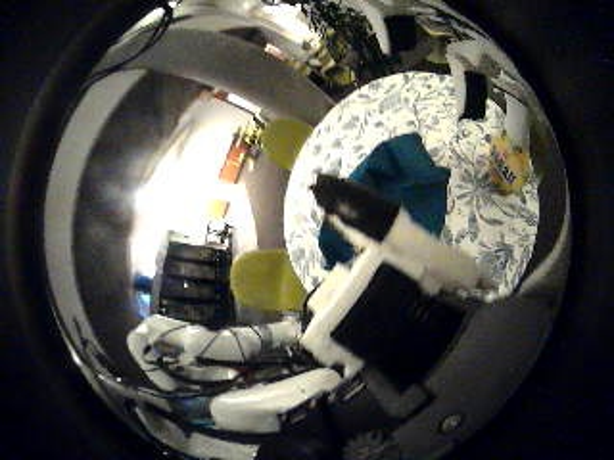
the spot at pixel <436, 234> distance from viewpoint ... 18.6 cm.
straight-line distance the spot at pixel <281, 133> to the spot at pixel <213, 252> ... 347.0 cm.
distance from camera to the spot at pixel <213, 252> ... 342.1 cm.
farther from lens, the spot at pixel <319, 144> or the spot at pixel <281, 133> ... The spot at pixel <281, 133>.
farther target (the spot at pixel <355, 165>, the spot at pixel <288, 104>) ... The spot at pixel <288, 104>.
